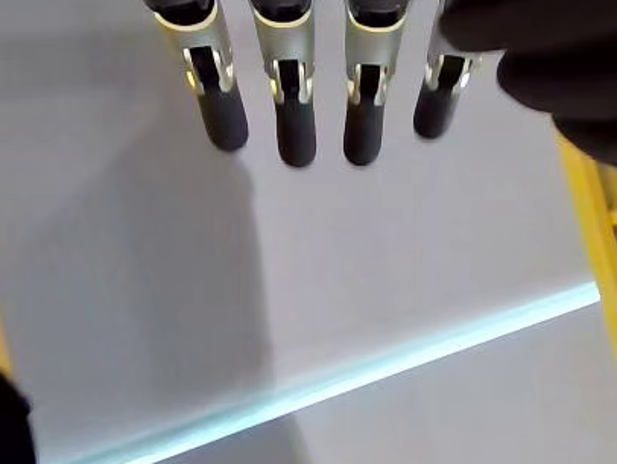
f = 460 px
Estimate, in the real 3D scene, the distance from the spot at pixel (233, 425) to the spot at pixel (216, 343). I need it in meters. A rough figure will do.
0.12 meters
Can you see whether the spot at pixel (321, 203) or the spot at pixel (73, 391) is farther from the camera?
the spot at pixel (321, 203)
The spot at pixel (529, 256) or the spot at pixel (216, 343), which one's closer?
the spot at pixel (216, 343)
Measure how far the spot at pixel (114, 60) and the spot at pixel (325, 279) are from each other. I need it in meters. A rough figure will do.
0.47 meters
